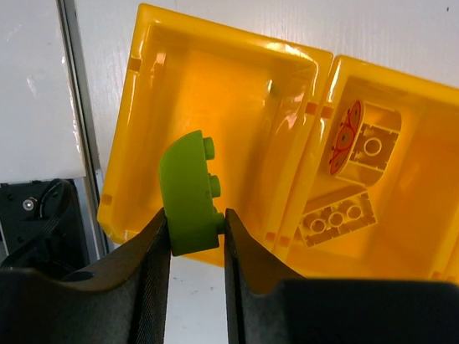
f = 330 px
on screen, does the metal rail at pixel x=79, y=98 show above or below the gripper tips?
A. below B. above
B.
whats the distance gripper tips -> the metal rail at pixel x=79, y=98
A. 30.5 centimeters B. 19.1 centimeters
B.
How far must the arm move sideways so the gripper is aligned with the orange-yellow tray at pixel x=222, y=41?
Right: 1.0 centimeters
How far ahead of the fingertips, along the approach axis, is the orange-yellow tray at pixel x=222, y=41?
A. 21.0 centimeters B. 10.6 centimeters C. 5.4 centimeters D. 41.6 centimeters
B.
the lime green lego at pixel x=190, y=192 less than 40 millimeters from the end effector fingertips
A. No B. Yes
B.
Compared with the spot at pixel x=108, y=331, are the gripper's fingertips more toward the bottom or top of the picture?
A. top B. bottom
A.
